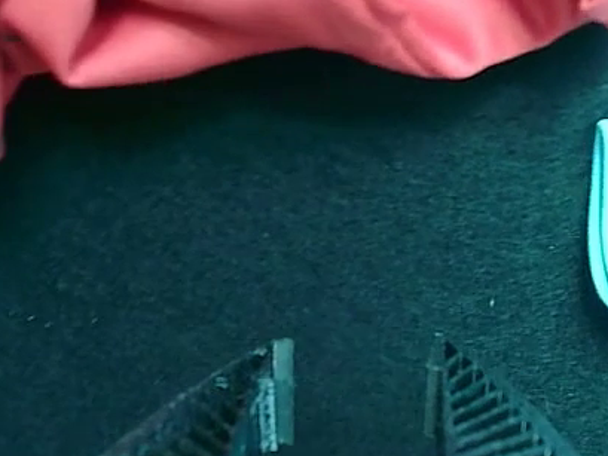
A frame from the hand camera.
(1) Give me the depth of the surface at (479, 220).
Solution: around 6.3in
(2) Determine whether the surface at (336, 126) is positioned farther from the camera than the surface at (97, 66).
Solution: yes
(3) Depth to the surface at (476, 225), please.
Solution: around 6.3in
(4) Depth to the surface at (229, 170), please.
Solution: around 6.4in
(5) Does the surface at (424, 447) lie beyond 3in of the camera?
Solution: yes
